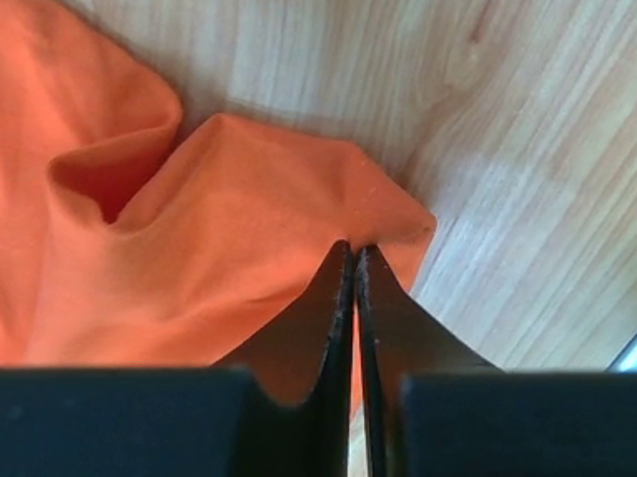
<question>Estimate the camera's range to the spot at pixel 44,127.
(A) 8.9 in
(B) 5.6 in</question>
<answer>(B)</answer>
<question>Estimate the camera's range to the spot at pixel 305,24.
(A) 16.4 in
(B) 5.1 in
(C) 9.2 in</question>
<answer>(B)</answer>
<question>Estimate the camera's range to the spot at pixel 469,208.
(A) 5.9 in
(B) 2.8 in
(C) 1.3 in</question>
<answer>(A)</answer>
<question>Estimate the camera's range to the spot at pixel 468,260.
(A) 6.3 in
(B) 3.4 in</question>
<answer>(A)</answer>
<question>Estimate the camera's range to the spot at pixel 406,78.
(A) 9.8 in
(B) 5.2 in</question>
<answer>(B)</answer>
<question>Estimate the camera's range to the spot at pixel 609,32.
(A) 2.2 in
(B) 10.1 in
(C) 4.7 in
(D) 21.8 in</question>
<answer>(C)</answer>
